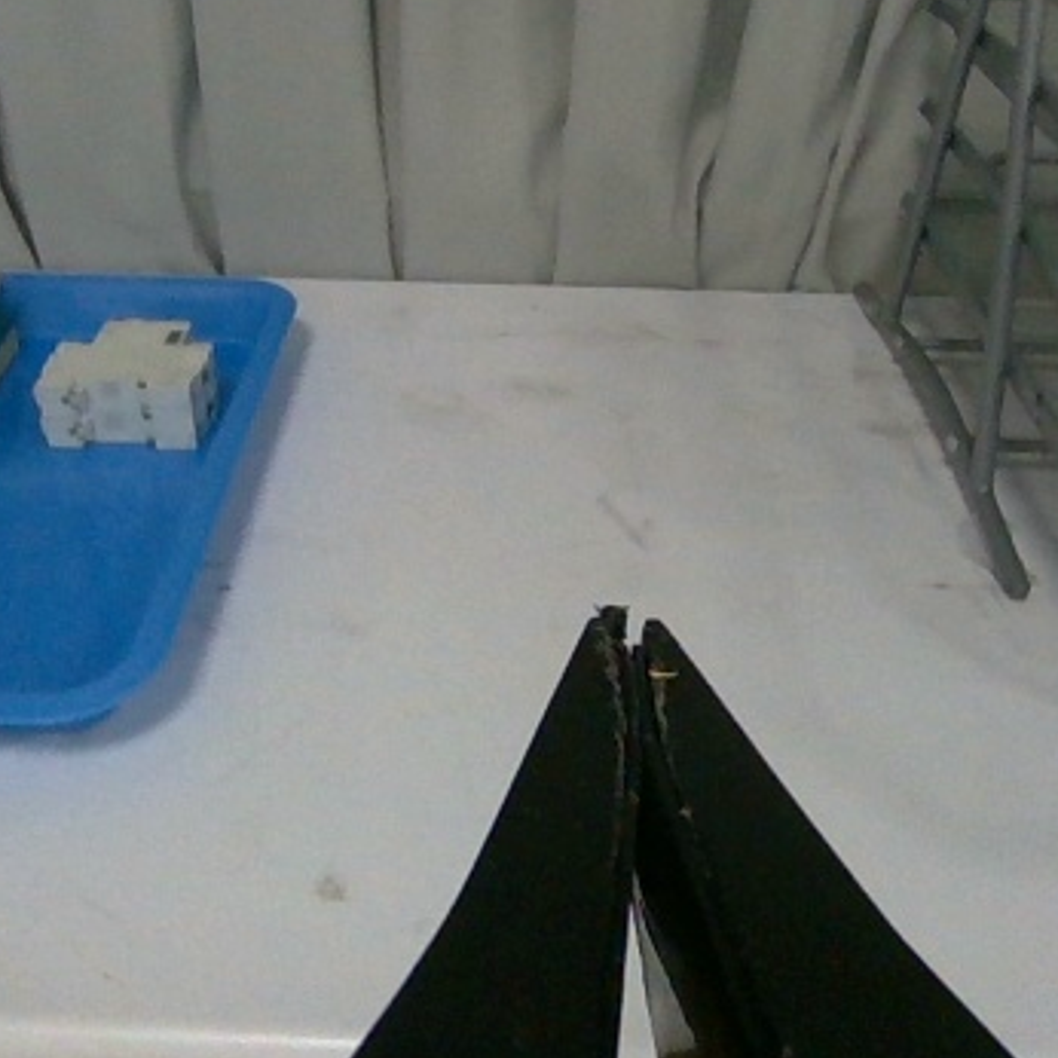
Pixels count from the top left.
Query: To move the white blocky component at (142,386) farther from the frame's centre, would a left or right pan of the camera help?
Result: right
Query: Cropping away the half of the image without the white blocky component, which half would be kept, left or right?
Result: left
